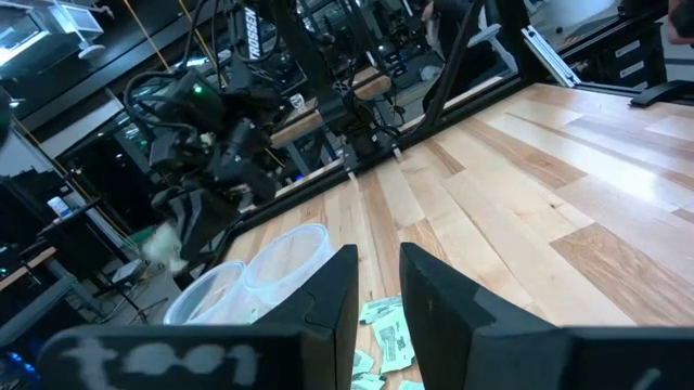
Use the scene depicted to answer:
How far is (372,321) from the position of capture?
352 millimetres

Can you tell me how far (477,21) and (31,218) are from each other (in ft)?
14.08

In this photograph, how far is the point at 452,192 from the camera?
1.620ft

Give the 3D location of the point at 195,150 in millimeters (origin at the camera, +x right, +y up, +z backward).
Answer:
(-172, 54, -391)

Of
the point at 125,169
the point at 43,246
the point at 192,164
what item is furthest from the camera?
the point at 125,169

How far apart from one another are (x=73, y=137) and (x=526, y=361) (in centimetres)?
500.9

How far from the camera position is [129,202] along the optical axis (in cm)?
413.8

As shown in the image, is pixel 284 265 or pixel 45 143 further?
pixel 45 143

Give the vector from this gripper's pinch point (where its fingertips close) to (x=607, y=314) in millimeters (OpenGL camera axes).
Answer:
(172, -63, -135)

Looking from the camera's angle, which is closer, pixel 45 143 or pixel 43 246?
pixel 43 246

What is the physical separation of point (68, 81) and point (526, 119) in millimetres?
4775

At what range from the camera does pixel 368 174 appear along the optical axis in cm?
71.9

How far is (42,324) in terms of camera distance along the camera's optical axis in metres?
2.63

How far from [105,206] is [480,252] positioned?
4668 mm

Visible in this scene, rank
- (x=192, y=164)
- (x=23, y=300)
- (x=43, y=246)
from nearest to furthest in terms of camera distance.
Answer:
(x=192, y=164), (x=23, y=300), (x=43, y=246)

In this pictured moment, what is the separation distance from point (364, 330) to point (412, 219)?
0.19 meters

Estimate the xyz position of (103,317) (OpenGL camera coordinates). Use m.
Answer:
(-2.321, -1.128, -3.275)

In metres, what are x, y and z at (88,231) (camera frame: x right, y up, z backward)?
(-2.679, -0.337, -3.564)

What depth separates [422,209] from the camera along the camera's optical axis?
497 mm

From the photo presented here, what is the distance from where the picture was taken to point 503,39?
693 mm

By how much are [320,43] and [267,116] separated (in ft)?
0.81

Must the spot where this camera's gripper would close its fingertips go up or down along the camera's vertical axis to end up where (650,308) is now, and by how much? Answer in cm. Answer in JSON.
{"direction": "down", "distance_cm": 5.5}

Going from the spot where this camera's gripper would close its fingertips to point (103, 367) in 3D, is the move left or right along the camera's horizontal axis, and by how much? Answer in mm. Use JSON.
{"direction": "left", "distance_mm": 35}

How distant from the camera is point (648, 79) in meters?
0.69

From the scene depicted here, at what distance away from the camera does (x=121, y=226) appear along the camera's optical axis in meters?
4.12

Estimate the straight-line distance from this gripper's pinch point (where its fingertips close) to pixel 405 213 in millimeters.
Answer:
406

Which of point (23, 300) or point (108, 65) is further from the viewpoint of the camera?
point (108, 65)
